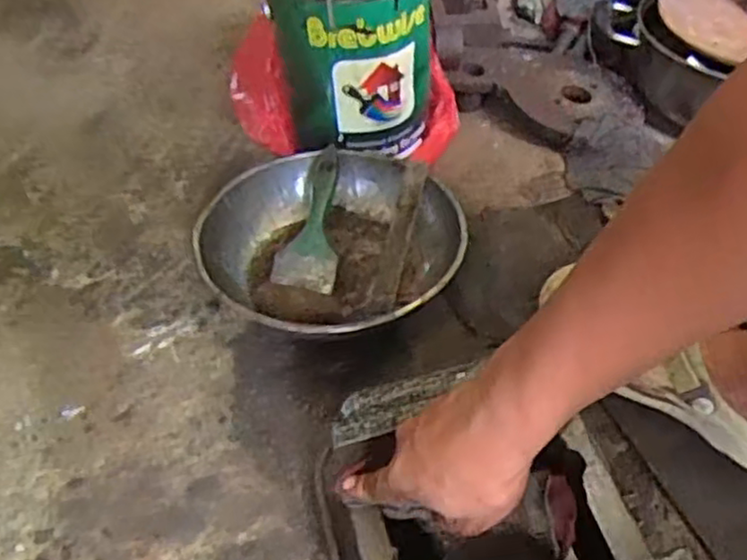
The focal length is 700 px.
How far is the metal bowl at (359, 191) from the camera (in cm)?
69.0
